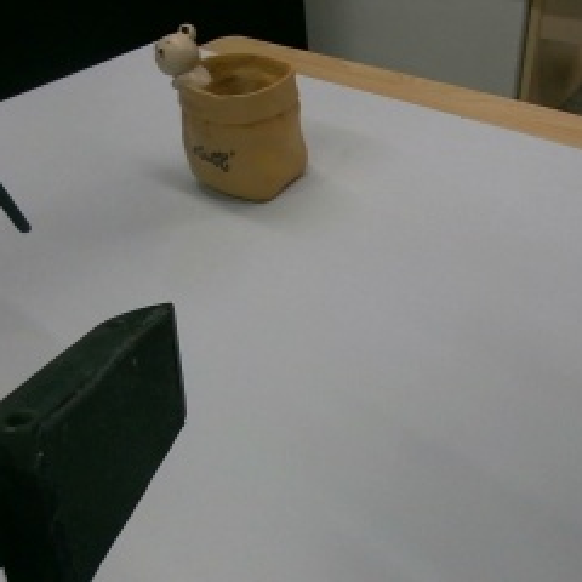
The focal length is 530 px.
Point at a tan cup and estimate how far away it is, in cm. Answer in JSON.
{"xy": [246, 153], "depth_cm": 33.6}
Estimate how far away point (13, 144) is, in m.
0.442
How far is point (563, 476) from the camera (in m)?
0.211
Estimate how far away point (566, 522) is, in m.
0.197
